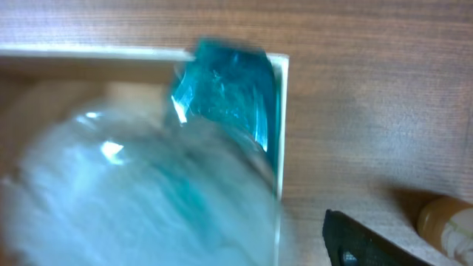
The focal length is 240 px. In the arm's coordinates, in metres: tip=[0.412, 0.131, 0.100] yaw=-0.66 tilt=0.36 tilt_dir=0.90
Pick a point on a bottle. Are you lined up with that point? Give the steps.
Bottle: pixel (446, 217)
Where the gripper would land: (234, 164)
Error right in the image ≈ 0.164 m
Error up in the image ≈ -0.035 m
Image right, in the arm's axes = (cos(yaw), sin(yaw)) = (cos(-0.66), sin(-0.66)) = (0.790, -0.613)
Image up, in the arm's axes = (-sin(yaw), cos(yaw)) = (0.613, 0.790)
Move = error right · image right + error up · image up = 0.164 · (0.790, -0.613) + (-0.035) · (0.613, 0.790) = (0.108, -0.128) m
Target = tip + move = (0.412, 0.131) + (0.108, -0.128) = (0.520, 0.003) m
Distance to move = √(0.108² + (-0.128)²) = 0.167 m
Lined up (within 0.02 m)? 0.167 ≥ 0.02, so no
